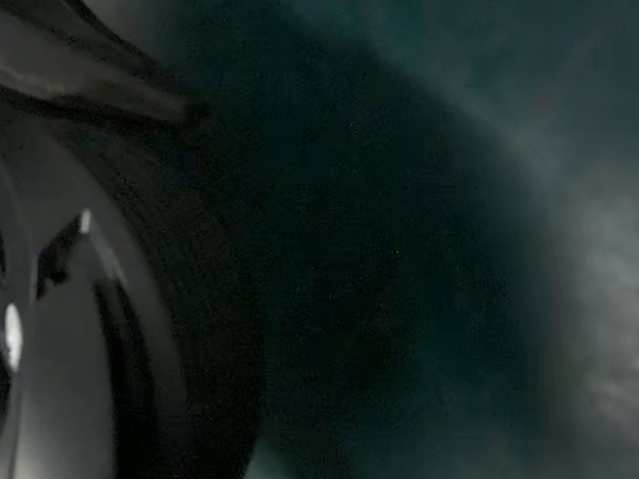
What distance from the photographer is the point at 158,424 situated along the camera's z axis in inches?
2.83

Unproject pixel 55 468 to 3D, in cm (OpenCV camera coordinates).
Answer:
(-2.9, 2.4, 7.1)

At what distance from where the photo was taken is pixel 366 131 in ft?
0.322

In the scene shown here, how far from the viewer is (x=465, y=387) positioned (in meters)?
0.090

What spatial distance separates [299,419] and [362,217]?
1.25 inches

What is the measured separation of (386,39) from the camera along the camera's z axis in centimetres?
9.5

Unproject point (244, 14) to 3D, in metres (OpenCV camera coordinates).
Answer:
(-0.013, -0.036, 0.114)

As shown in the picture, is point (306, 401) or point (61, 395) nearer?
point (61, 395)

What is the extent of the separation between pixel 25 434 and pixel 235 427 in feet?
0.080

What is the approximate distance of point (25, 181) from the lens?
0.264ft

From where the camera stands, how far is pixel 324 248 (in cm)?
10.4

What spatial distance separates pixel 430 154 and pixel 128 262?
4.0cm

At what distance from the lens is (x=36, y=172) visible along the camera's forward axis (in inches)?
3.15

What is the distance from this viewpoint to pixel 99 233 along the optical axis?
74 mm

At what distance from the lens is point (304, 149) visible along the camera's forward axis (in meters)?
0.106

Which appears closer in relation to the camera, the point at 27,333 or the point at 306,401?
the point at 27,333

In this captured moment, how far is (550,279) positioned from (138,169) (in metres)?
0.047

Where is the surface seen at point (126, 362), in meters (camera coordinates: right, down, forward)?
(-0.021, 0.013, 0.071)

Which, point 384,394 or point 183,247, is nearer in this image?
point 183,247

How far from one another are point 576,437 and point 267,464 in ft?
0.163
